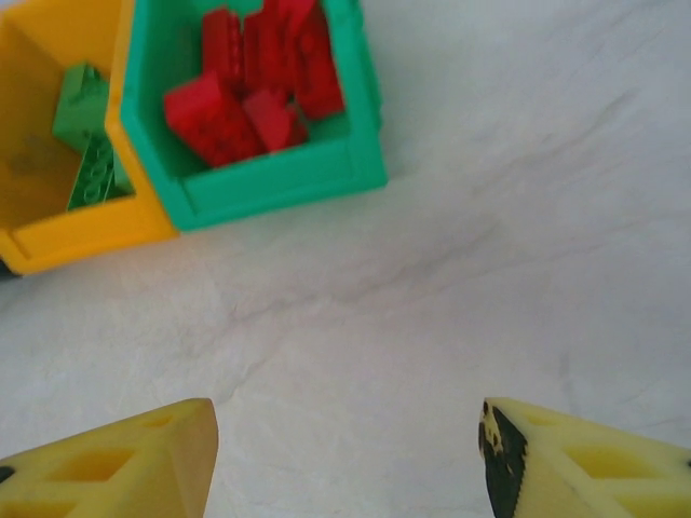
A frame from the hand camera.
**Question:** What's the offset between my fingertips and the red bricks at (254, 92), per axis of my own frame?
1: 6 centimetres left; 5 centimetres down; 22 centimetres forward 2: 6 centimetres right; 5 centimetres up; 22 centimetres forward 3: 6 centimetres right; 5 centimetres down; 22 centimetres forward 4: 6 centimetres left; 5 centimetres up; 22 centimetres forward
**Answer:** 4

